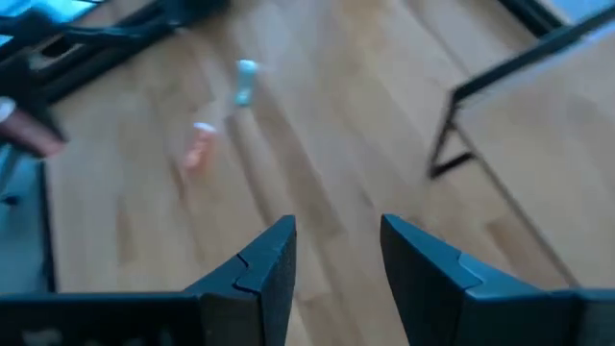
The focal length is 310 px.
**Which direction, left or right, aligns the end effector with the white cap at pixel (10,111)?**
Left.

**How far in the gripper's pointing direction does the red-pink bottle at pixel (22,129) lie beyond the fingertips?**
~18.1cm.

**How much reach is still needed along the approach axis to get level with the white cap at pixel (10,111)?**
~18.2cm.

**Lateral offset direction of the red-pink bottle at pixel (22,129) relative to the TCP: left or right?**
Left.

